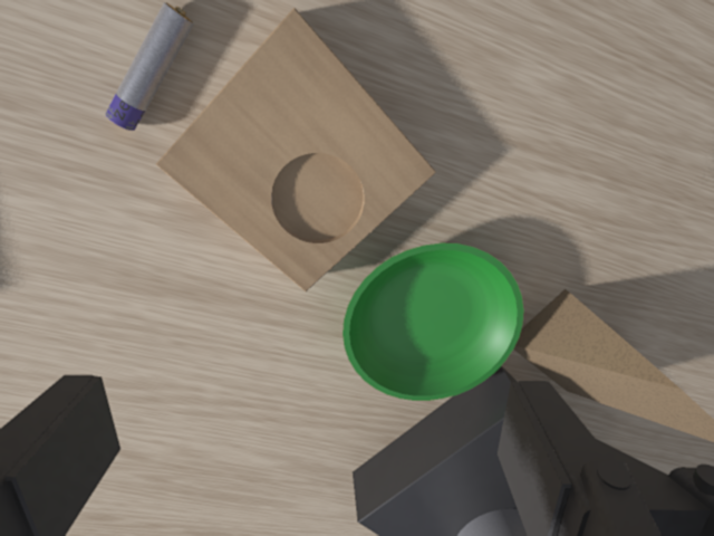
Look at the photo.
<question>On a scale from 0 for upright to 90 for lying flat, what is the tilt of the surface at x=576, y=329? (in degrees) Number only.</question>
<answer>0</answer>
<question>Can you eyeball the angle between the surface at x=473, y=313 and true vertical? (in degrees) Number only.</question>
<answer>88</answer>
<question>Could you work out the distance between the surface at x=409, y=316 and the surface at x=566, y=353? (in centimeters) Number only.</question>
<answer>7</answer>
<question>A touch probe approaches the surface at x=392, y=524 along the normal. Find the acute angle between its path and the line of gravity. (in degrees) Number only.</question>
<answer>0</answer>
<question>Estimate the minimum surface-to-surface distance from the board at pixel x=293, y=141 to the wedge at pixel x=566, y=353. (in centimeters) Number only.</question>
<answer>10</answer>
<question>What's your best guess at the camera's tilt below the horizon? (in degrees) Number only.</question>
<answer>65</answer>
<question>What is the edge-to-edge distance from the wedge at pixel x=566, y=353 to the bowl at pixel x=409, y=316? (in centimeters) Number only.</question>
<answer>1</answer>
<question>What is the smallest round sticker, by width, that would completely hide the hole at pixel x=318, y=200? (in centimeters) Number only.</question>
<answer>4</answer>
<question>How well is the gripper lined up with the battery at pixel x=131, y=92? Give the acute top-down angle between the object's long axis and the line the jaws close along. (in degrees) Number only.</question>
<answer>53</answer>
